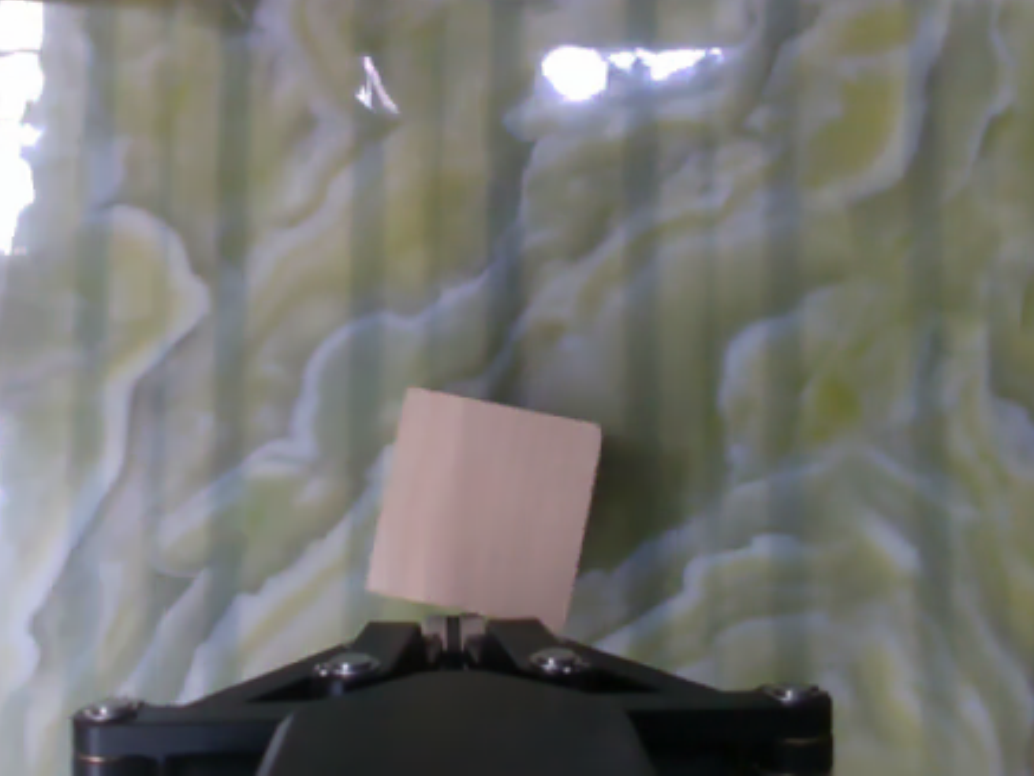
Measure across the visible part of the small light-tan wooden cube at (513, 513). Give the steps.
True span ~ 4.7 cm
Edge pixels: (387, 487), (582, 528)
Span in the image = sqrt((582 - 387)**2 + (528 - 487)**2) = 199 px
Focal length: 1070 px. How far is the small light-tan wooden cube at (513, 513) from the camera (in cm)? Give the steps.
Depth = focal length * true span / span in the image = 1070 * 4.7 / 199 = 25.3 cm
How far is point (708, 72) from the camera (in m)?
0.311
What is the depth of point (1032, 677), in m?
0.296
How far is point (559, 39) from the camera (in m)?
0.313
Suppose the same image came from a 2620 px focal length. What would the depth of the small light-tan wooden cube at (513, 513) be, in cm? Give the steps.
Depth = focal length * true span / span in the image = 2620 * 4.7 / 199 = 61.9 cm
